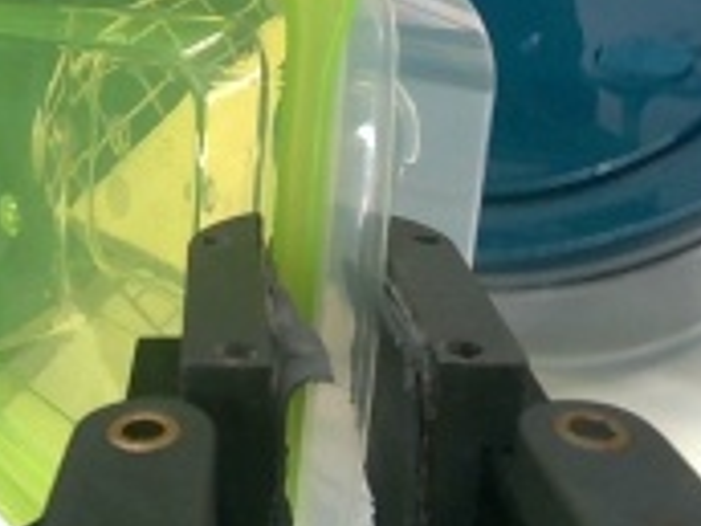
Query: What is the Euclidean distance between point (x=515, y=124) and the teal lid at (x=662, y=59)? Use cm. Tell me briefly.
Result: The distance separating point (x=515, y=124) and the teal lid at (x=662, y=59) is roughly 3.6 centimeters.
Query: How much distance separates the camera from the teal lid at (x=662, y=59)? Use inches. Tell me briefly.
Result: Along the camera's viewing axis, the teal lid at (x=662, y=59) is 8.6 inches out.
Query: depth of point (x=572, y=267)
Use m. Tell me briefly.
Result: The camera is separated from point (x=572, y=267) by 0.195 meters.
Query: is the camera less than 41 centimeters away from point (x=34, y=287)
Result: Yes.
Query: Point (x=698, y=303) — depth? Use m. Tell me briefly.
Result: Measured from the camera, point (x=698, y=303) is 0.229 meters away.
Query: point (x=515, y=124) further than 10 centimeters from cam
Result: Yes.
